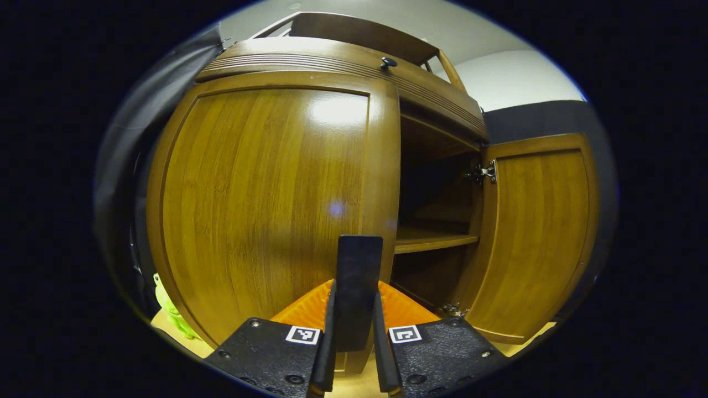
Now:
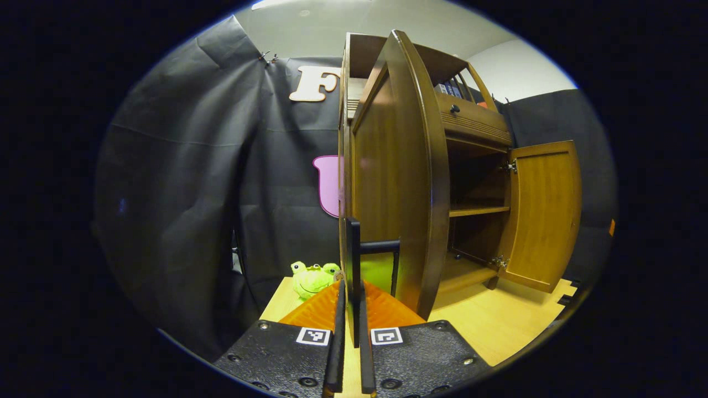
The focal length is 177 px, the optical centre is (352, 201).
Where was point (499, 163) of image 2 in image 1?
[466, 169]
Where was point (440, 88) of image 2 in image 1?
hidden
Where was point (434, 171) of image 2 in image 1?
moved
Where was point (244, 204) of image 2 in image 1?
[140, 196]
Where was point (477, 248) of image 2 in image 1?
[421, 289]
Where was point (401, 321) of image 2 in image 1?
on the gripper
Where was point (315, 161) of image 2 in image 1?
hidden
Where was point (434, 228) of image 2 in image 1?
moved
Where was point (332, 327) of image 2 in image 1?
on the gripper
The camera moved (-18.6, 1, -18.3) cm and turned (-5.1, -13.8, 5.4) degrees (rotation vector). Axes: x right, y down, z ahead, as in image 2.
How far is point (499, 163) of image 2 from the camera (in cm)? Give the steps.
Same point in image 1: (466, 169)
Lens distortion: too large to triangulate
Estimated depth ≈ 43.9 cm
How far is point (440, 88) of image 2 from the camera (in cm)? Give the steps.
Same point in image 1: hidden, so can't triangulate
Estimated depth ≈ 56.4 cm
